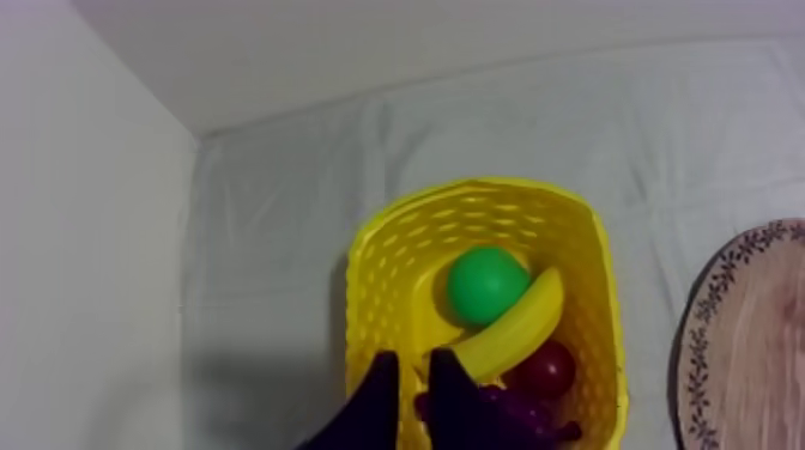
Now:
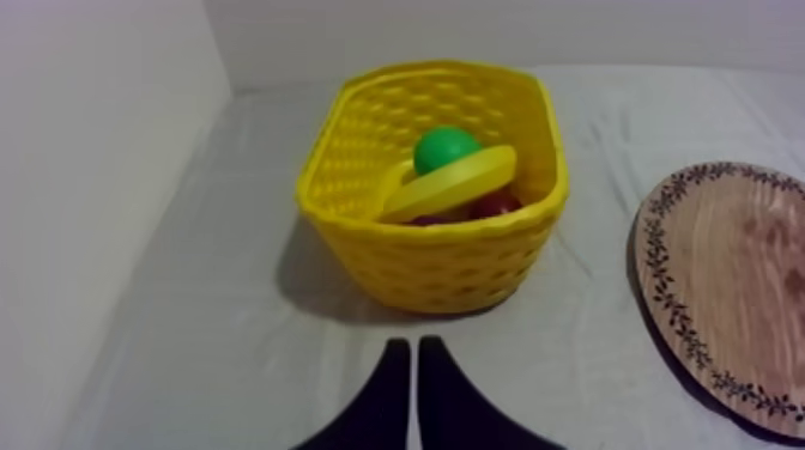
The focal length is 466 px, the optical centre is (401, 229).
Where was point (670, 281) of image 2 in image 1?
[705, 406]
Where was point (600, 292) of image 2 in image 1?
[643, 417]
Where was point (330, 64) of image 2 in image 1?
[301, 87]
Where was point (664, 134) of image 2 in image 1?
[711, 175]
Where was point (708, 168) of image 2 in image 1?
[758, 235]
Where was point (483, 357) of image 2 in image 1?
out of view
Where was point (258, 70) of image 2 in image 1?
[216, 108]
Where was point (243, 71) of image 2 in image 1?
[199, 113]
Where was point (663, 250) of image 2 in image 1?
[703, 368]
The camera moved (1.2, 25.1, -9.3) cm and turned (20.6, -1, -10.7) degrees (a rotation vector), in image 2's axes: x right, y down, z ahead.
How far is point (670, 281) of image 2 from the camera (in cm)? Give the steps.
In image 1: (705, 406)
Lens distortion: too large to triangulate
Estimated depth ≈ 31.9 cm
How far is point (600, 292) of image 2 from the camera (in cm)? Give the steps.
In image 1: (643, 417)
Lens distortion: too large to triangulate
Estimated depth ≈ 33.7 cm
